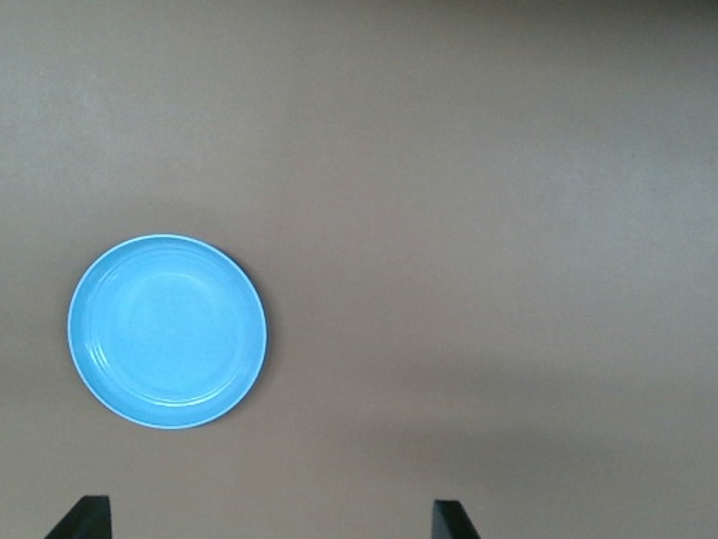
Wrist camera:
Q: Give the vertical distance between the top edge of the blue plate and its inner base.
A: Roughly 15 mm
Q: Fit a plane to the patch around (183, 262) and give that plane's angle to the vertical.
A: Roughly 81 degrees
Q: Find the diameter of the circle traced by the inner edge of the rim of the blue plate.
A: Roughly 188 mm
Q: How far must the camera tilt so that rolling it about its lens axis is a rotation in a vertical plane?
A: Roughly 83 degrees
